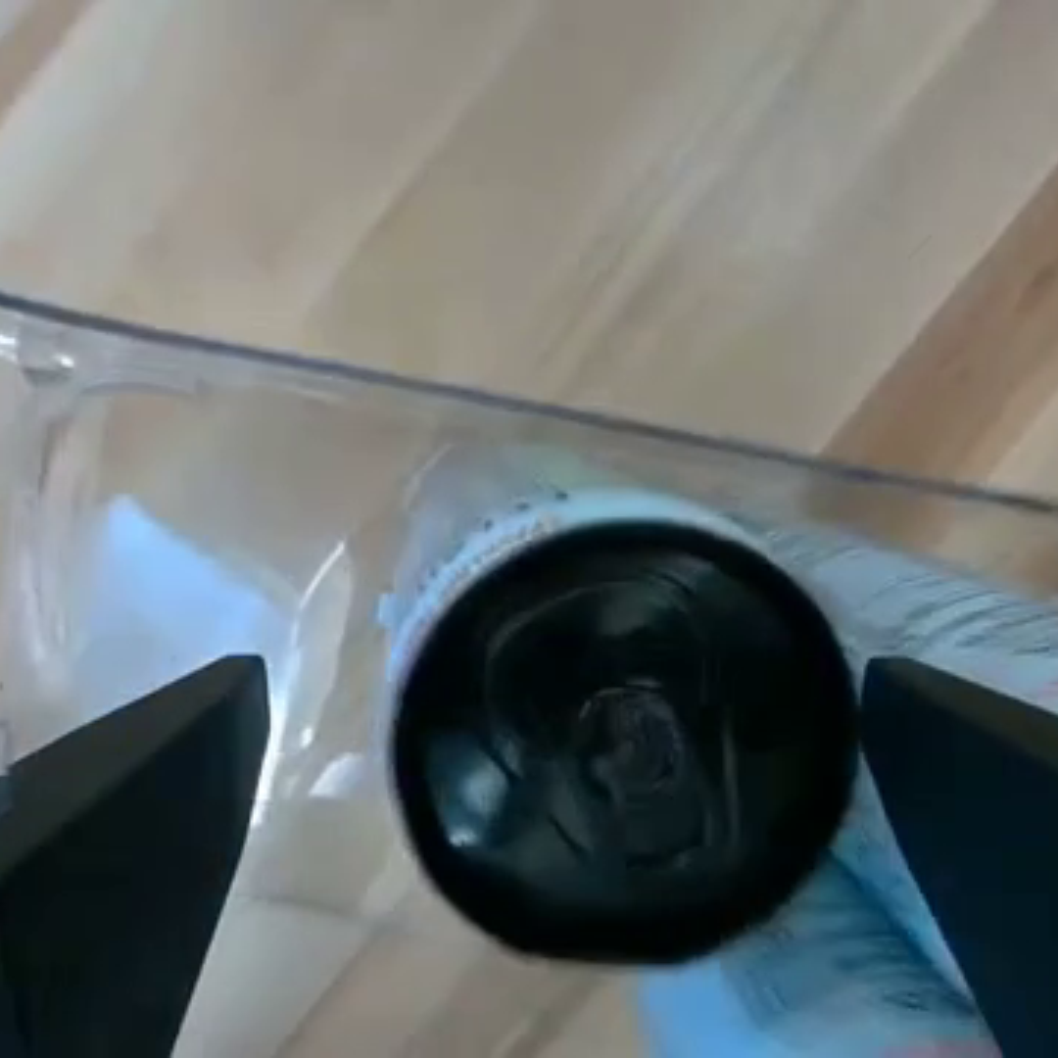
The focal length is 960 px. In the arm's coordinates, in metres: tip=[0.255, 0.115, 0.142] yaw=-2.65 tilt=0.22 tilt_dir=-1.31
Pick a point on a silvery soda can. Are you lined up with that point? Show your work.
Silvery soda can: at (624, 703)
Going straight down, the gripper lands at: (578, 701)
Gap right in the image ≈ 0.005 m
Gap up in the image ≈ -0.001 m
Image right, in the arm's axes = (cos(yaw), sin(yaw)) = (cos(-2.65), sin(-2.65)) = (-0.882, -0.472)
Image up, in the arm's axes = (-sin(yaw), cos(yaw)) = (0.472, -0.882)
Move = gap right · image right + gap up · image up = 0.005 · (-0.882, -0.472) + (-0.001) · (0.472, -0.882) = (-0.005, -0.001) m
Goal = tip + move = (0.255, 0.115) + (-0.005, -0.001) = (0.250, 0.114) m
Distance to move = √((-0.005)² + (-0.001)²) = 0.005 m
Lined up (within 0.02 m)? 0.005 < 0.02, so yes
